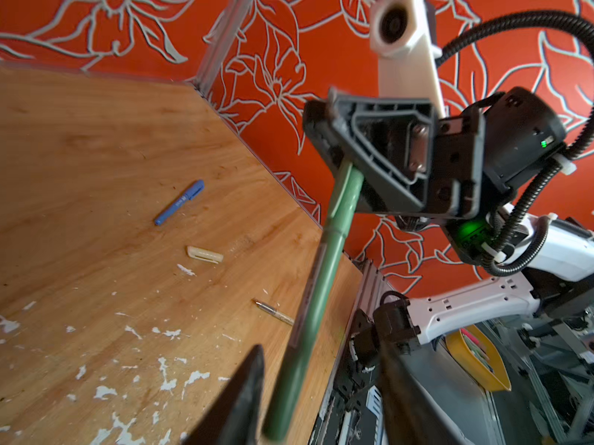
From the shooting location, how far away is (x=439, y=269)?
0.701 meters

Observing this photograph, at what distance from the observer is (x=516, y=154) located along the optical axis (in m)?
0.178

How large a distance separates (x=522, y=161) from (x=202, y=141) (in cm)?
61.6

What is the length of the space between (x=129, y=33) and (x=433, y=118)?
2.219 feet

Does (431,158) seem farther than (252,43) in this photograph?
No

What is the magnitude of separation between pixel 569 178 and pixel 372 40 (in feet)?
2.126

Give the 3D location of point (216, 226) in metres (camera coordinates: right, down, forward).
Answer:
(-0.150, 0.005, 0.497)

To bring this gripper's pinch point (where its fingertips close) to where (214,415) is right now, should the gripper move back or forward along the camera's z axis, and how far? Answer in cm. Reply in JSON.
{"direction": "back", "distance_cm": 2.8}

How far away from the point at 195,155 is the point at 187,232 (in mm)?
204

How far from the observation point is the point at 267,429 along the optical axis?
102mm

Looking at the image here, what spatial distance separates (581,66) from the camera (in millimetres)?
433

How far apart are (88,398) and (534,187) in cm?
45.5

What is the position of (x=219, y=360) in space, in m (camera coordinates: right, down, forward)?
(-0.104, 0.177, 0.363)

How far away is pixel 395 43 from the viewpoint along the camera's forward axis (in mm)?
164

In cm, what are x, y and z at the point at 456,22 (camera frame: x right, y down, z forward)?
(34.7, -40.6, 49.6)

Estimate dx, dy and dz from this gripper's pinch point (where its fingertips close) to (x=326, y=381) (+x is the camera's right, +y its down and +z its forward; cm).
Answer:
(4.5, 21.0, 34.4)

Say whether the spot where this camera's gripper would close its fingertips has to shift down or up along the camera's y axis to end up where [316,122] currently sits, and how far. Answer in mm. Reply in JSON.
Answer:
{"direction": "up", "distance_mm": 93}

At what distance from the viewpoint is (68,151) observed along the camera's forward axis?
0.410m

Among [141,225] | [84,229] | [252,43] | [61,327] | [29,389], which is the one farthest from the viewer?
[252,43]

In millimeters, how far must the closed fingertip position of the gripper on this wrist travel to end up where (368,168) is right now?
85

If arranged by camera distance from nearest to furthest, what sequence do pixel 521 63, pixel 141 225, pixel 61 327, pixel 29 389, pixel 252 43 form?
1. pixel 29 389
2. pixel 61 327
3. pixel 141 225
4. pixel 521 63
5. pixel 252 43

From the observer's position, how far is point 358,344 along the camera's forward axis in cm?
49.2

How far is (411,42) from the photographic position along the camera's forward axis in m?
0.158

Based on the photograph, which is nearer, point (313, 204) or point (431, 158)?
point (431, 158)

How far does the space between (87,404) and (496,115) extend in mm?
451

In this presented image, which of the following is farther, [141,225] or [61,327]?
[141,225]

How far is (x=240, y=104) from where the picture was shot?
2.578 feet
